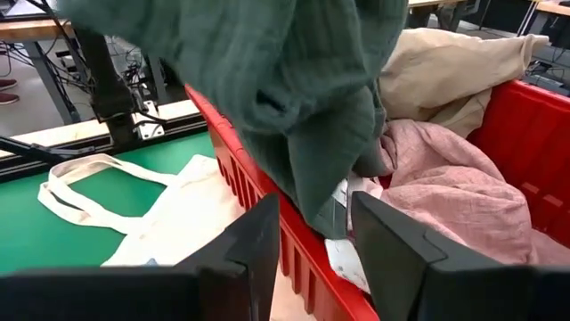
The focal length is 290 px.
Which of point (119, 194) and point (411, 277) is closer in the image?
point (411, 277)

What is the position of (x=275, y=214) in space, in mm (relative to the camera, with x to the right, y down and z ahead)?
(-3, 17, 92)

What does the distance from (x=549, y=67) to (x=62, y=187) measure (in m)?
2.97

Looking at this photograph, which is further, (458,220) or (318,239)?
(458,220)

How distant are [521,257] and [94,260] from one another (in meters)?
0.63

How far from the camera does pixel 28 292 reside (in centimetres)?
3.5

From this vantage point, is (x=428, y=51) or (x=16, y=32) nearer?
(x=428, y=51)

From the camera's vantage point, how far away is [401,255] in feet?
0.22

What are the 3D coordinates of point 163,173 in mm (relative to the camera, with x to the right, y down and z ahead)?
(-258, 25, 613)

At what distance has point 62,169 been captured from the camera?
59.7cm

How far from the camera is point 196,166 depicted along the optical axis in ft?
2.05

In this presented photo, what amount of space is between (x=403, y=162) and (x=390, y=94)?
0.392 feet

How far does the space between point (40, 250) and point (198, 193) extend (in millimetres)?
263

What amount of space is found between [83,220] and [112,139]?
20.7cm

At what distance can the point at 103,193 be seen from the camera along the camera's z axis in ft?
1.85

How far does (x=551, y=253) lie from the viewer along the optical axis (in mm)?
427

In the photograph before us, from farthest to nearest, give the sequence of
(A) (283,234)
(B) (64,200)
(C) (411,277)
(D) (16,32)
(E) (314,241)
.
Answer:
1. (D) (16,32)
2. (B) (64,200)
3. (A) (283,234)
4. (E) (314,241)
5. (C) (411,277)

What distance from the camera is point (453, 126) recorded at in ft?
1.58

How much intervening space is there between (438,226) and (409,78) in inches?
9.50

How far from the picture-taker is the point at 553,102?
40.7 cm

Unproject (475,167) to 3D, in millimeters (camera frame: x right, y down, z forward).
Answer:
(309, 9, 462)

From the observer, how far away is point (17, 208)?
21.00 inches

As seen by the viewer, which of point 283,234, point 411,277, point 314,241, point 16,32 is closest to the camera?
point 411,277
